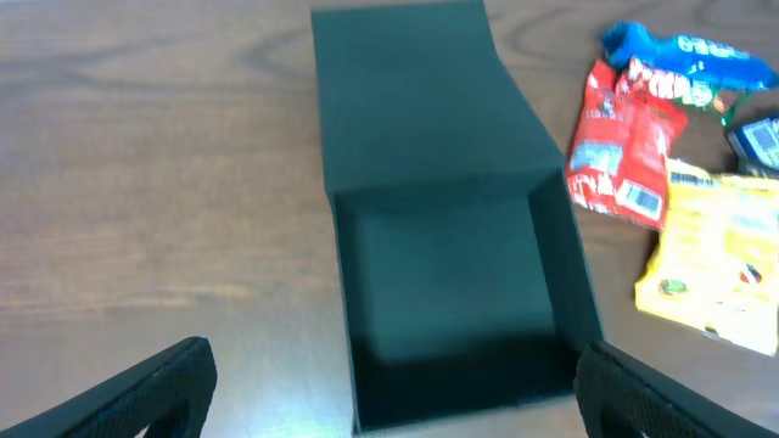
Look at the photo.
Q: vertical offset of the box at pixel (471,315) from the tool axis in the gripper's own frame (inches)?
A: In the gripper's frame, the vertical correction needed to align with the box at pixel (471,315) is 6.8 in down.
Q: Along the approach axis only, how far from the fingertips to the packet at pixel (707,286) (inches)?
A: About 8.9 in.
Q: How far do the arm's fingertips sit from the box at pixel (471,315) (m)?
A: About 0.294 m straight-line.
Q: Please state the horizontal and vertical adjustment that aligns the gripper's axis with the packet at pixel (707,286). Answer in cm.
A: Shift 29.0 cm to the right and 14.2 cm down.
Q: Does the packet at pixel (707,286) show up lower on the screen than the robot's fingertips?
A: No.
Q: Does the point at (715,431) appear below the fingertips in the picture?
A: Yes.
